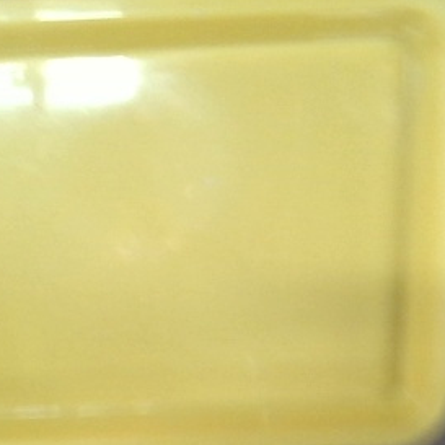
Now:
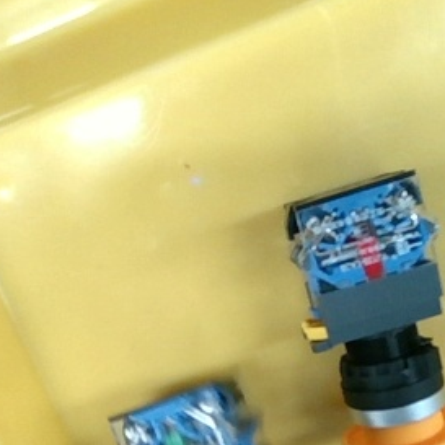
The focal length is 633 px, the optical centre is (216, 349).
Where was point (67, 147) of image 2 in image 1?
out of view
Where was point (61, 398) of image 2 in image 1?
out of view
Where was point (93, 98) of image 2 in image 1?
[0, 61]
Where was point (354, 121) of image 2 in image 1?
[124, 115]
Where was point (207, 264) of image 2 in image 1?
[35, 163]
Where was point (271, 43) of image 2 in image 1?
[93, 64]
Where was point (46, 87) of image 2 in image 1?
out of view
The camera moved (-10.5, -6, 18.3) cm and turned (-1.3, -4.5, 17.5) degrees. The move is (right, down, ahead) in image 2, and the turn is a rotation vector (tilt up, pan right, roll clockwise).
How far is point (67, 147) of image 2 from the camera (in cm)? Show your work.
Same point in image 1: out of view, so can't triangulate
Estimated depth ≈ 18.6 cm
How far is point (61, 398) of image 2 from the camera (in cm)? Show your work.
Same point in image 1: out of view, so can't triangulate
Estimated depth ≈ 20.9 cm
